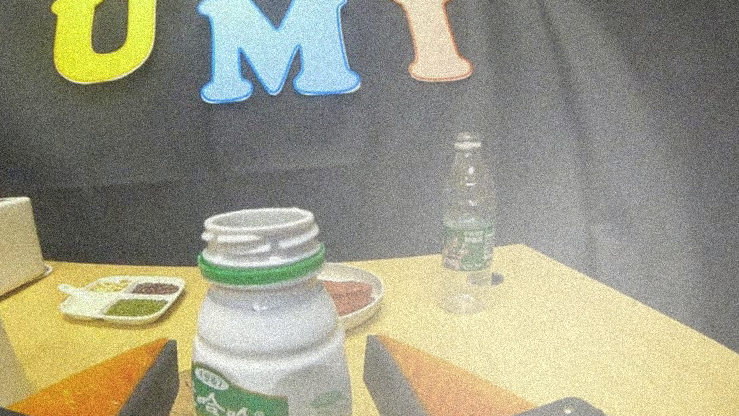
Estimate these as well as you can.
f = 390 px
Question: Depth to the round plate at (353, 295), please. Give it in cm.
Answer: 46.6 cm

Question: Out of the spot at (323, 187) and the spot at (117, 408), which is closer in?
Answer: The spot at (117, 408)

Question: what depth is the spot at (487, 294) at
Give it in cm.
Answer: 44.4 cm

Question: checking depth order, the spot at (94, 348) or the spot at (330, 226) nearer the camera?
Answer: The spot at (94, 348)

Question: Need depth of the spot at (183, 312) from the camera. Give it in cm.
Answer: 42.4 cm

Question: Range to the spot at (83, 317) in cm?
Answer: 35.9 cm

